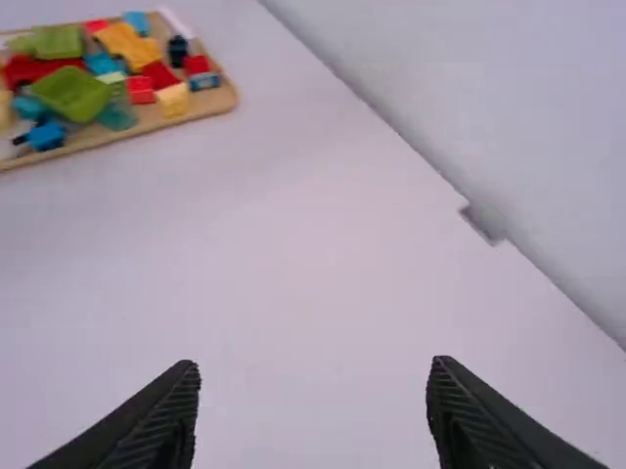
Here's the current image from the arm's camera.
The 3D distance between the spot at (520,383) and the spot at (285,106) comes to 0.481 m.
The 3D distance between the spot at (428,149) and the spot at (290,54) comes to 0.299 m.
The 3D distance between the spot at (539,294) and the spot at (22,77) comes to 0.712 m.
Looking through the camera, the spot at (581,359) is about 0.435 m away.
The depth at the spot at (520,383) is 0.406 m.
The camera sees the spot at (22,77) at a depth of 0.487 m.
In this image, the depth of the spot at (428,149) is roughly 0.594 m.
Behind the spot at (539,294), at a greater camera distance, sits the spot at (290,54), by 0.194 m.
